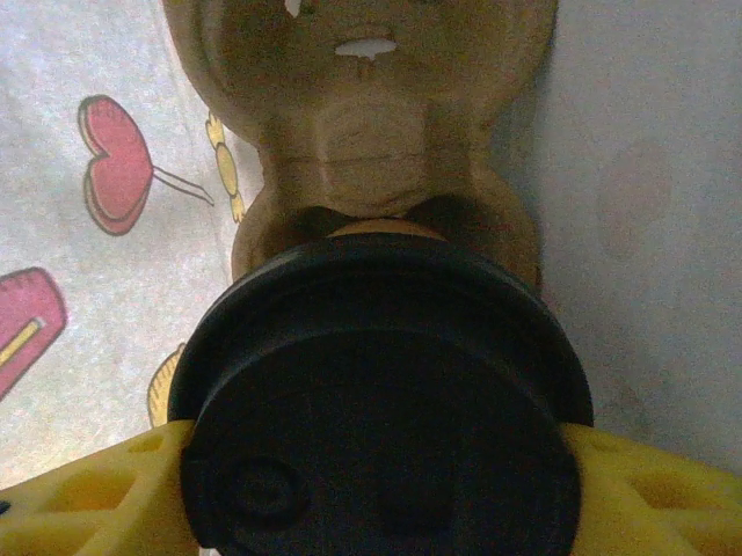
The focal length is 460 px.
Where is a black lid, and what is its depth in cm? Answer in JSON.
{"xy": [379, 387], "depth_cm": 7.5}
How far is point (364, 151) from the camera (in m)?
0.135
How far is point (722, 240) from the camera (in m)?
0.069
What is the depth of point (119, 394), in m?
0.104
